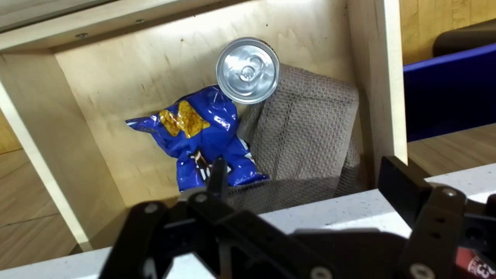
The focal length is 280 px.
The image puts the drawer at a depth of 34 centimeters.
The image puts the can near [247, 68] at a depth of 24 centimeters.
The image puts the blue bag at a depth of 31 centimeters.
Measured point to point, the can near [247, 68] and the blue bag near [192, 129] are 10 centimeters apart.
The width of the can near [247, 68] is 5 centimeters.
